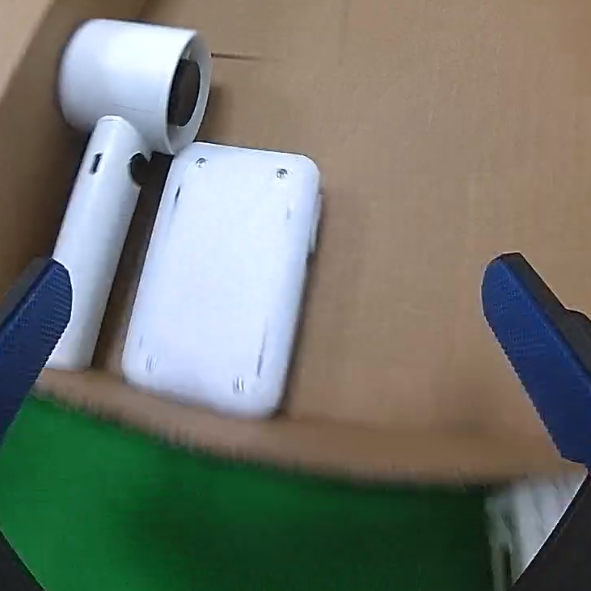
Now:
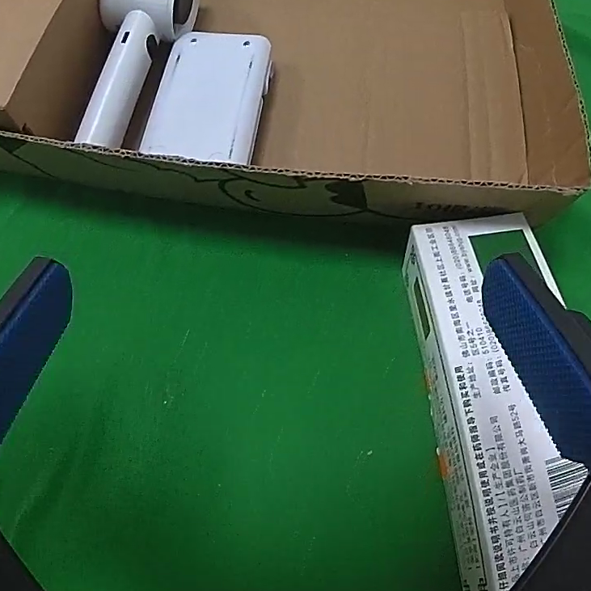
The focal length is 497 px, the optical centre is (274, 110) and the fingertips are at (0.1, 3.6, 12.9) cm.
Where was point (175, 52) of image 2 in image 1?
[174, 182]
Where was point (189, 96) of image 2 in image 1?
[196, 267]
